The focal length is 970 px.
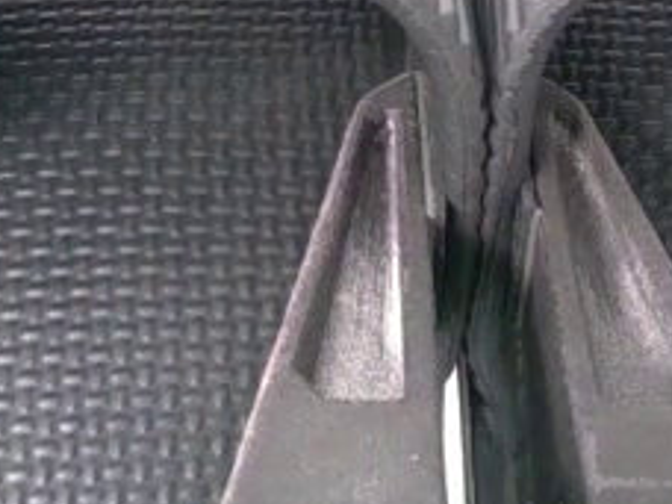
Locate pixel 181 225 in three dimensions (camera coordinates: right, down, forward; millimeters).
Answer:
(-21, -4, 133)

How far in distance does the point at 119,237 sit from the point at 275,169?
0.075ft

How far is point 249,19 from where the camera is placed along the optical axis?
13.6cm

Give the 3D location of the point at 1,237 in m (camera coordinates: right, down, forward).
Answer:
(-0.045, -0.002, 0.134)

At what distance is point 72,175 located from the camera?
137 millimetres

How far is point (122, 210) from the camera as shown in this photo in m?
0.134

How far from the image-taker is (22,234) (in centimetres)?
13.4

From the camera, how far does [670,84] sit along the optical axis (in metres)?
0.131

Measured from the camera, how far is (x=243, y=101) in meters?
0.137

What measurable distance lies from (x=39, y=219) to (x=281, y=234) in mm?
33

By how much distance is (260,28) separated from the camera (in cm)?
13.6

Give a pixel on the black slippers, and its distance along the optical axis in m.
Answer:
[51,219], 0.135 m

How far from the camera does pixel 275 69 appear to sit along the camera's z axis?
0.447 feet
